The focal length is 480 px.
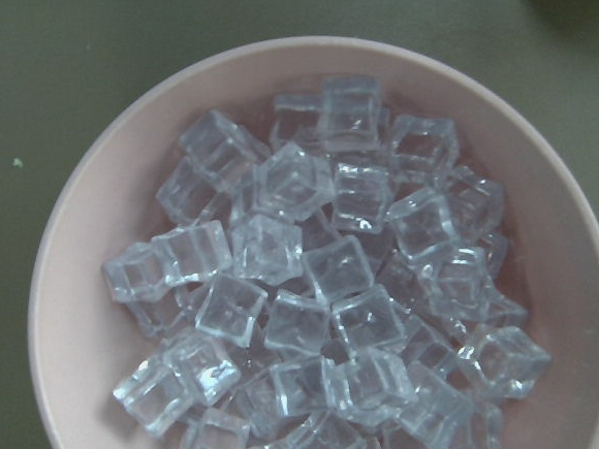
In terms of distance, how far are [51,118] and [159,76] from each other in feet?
0.224

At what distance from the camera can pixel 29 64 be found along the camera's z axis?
278mm

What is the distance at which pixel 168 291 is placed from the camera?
0.202 meters

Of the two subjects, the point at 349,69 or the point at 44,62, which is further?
the point at 44,62

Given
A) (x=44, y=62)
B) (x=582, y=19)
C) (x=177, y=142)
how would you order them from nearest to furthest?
(x=177, y=142)
(x=582, y=19)
(x=44, y=62)

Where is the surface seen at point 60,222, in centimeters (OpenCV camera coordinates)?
(-8.5, -0.1, 16.9)

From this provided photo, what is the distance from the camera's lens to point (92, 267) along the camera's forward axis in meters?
0.192

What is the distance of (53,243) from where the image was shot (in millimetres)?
169

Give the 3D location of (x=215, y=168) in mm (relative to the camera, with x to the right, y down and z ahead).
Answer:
(-35, -23, 198)

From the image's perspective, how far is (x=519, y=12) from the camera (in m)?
0.257

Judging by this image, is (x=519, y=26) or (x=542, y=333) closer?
(x=542, y=333)

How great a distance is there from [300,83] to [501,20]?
0.456 feet

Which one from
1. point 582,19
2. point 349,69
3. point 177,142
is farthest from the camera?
point 582,19

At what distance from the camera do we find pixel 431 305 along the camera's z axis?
19.2 centimetres

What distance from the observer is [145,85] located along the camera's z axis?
272 mm

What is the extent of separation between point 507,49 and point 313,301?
17.5cm

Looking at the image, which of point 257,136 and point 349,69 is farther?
point 257,136

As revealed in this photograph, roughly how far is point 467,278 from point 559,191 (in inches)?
1.78

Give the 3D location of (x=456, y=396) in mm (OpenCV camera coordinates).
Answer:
(63, 69, 190)

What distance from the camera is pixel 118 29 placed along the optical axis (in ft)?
0.904

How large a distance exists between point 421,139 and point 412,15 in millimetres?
109

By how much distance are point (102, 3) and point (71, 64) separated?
0.131 feet

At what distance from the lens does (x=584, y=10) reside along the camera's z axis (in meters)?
0.254
